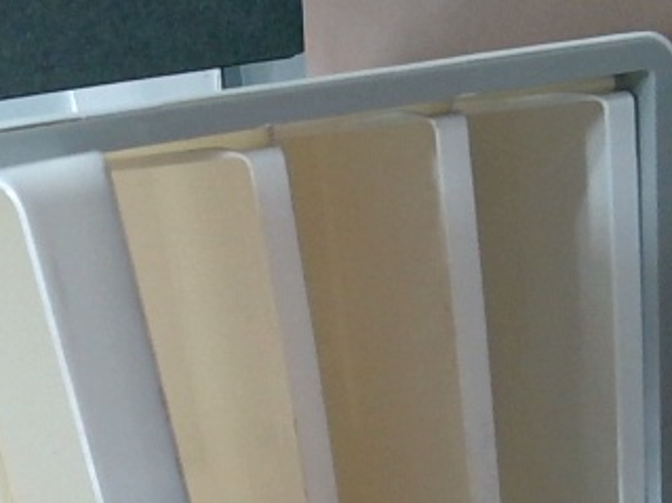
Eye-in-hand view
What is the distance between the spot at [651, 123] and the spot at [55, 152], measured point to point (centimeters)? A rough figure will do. About 21 centimeters
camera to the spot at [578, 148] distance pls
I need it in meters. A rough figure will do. About 0.32 meters
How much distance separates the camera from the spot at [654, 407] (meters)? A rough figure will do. About 0.33 meters
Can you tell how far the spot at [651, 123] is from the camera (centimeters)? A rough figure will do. About 30 centimeters
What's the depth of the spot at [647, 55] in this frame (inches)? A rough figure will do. About 12 inches
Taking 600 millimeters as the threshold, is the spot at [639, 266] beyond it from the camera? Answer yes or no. No
